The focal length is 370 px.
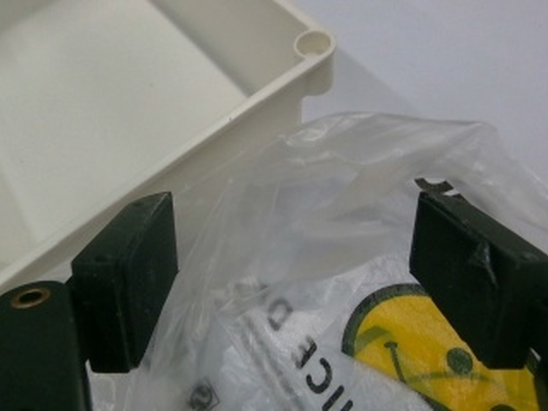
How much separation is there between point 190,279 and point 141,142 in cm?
11.6

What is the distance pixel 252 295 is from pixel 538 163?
177mm

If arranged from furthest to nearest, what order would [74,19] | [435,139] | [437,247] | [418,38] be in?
[74,19] → [418,38] → [435,139] → [437,247]

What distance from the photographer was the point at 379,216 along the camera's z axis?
20.4cm

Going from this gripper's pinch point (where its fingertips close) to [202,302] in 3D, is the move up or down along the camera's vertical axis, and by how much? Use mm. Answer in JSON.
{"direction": "down", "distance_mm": 41}

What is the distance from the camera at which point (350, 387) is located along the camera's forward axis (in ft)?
0.582

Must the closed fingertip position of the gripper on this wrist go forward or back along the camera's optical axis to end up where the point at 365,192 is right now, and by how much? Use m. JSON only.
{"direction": "forward", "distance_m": 0.035}

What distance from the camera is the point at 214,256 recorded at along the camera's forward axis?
0.612 feet

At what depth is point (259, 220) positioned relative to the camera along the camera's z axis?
0.191 metres

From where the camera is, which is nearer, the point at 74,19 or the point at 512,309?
the point at 512,309

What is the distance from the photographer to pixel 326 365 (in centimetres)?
18.3

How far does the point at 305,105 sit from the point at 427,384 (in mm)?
178

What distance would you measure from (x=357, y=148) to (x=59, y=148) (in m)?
0.224

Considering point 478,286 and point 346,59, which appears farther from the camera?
point 346,59

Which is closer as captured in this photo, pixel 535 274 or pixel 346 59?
pixel 535 274

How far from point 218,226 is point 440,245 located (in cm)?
11.1

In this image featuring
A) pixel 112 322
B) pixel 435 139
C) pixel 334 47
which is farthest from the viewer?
pixel 334 47

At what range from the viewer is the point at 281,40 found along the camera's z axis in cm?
20.1

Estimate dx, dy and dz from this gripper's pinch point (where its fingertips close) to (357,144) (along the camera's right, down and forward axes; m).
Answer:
(0.023, -0.032, 0.029)

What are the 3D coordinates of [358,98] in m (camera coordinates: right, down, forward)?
(0.056, -0.071, 0.247)

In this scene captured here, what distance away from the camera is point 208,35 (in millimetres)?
282

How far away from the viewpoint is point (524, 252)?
2.79 inches

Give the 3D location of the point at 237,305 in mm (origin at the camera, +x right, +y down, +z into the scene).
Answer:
(-19, 53, 196)

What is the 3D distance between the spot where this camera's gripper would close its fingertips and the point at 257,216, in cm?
7.9

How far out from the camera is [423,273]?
0.101 metres

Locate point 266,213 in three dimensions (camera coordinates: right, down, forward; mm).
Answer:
(-4, 4, 192)

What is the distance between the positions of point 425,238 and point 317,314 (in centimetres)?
10.6
